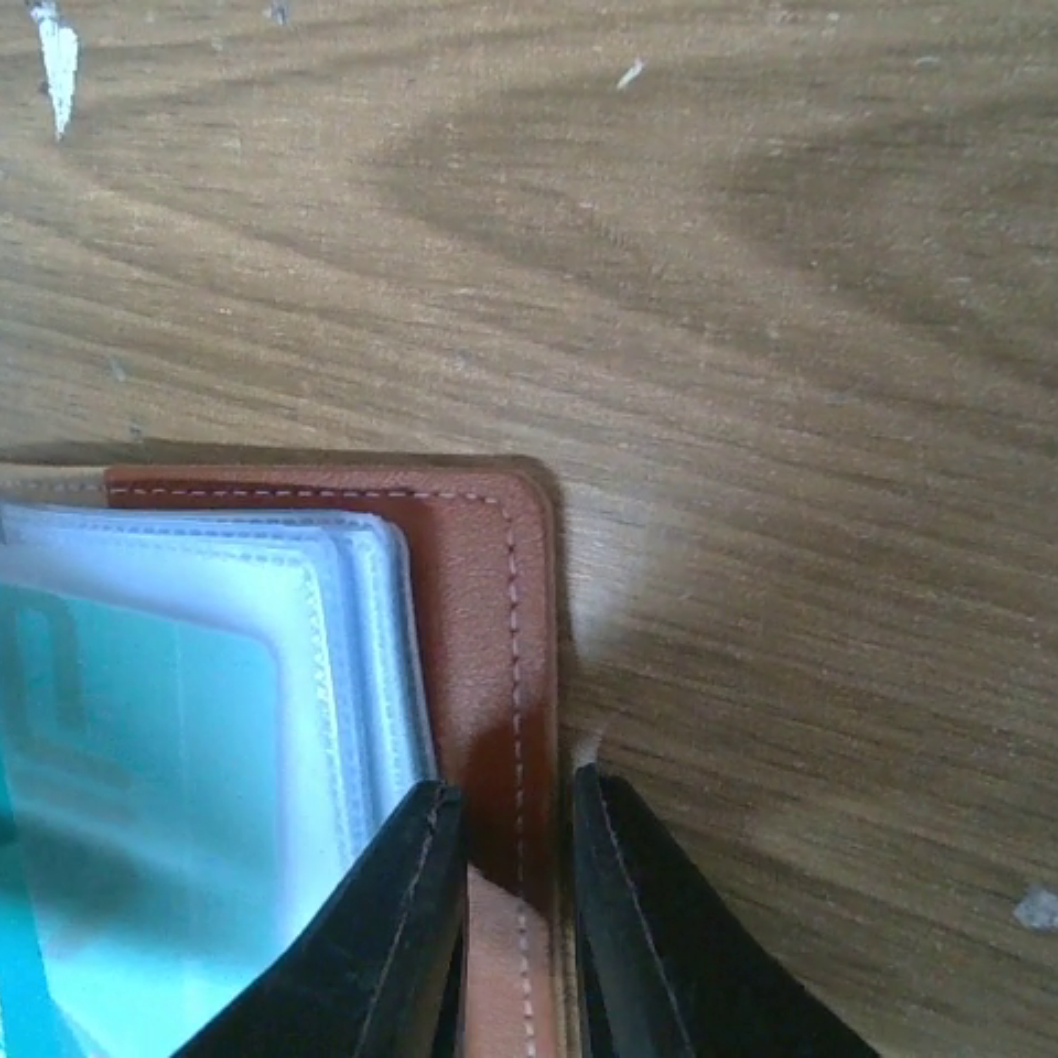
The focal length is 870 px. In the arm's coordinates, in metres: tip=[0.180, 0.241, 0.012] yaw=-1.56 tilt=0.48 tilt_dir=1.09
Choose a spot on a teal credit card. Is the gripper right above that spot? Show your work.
Teal credit card: at (109, 732)
Going straight down, the gripper lands at: (521, 828)
Error right in the image ≈ -0.053 m
Error up in the image ≈ 0.006 m
Image right, in the arm's axes = (cos(yaw), sin(yaw)) = (cos(-1.56), sin(-1.56)) = (0.011, -1.000)
Image up, in the arm's axes = (-sin(yaw), cos(yaw)) = (1.000, 0.011)
Move = error right × image right + error up × image up = -0.053 × (0.011, -1.000) + 0.006 × (1.000, 0.011) = (0.005, 0.053) m
Target = tip + move = (0.180, 0.241) + (0.005, 0.053) = (0.185, 0.294) m
Length of the move = √(0.005² + 0.053²) = 0.053 m
Lined up (within 0.02 m)? 0.053 ≥ 0.02, so no
